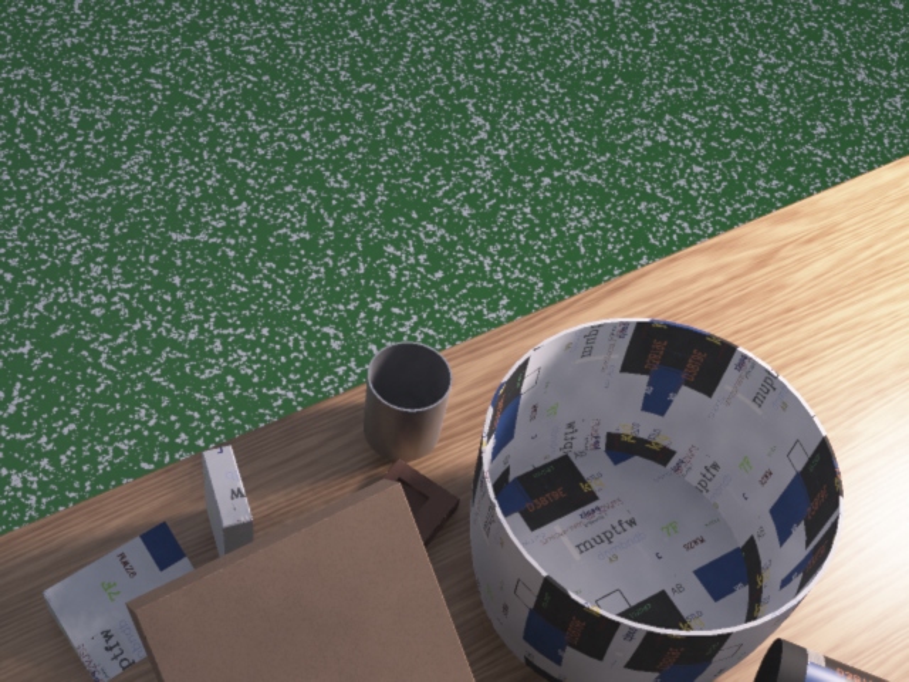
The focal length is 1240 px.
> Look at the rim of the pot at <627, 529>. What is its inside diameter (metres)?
0.200
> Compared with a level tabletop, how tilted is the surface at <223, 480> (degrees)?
0
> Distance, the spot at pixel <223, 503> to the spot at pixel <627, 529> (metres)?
0.265
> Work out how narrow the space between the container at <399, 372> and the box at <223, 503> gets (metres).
0.097
